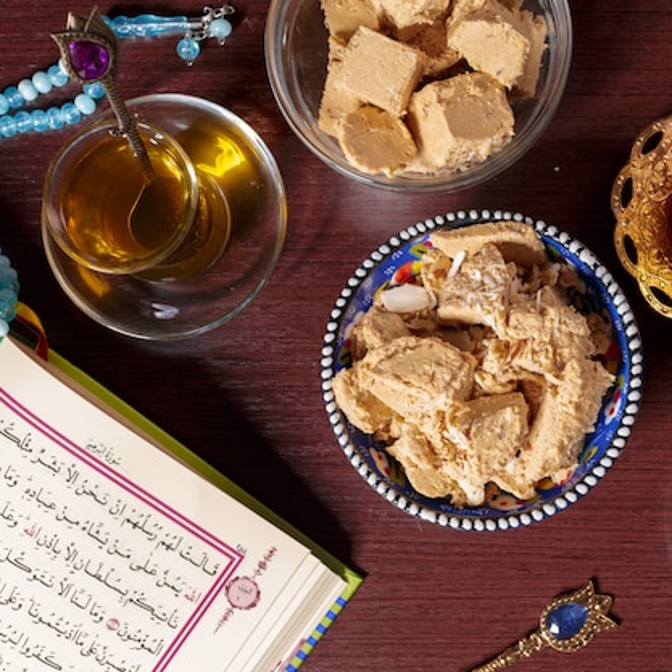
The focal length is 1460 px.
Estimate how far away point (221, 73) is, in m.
0.69
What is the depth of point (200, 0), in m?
0.69
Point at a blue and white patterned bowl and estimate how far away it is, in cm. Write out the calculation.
Location: (595, 442)
Edges: (324, 342), (634, 413)
Apparent size = √((634 − 324)² + (413 − 342)²) = 318 px
Actual size ≈ 14.3 cm
Depth = focal length × actual size ÷ apparent size = 1460 × 14.3 ÷ 318 = 65.7 cm
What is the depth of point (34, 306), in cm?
69.1
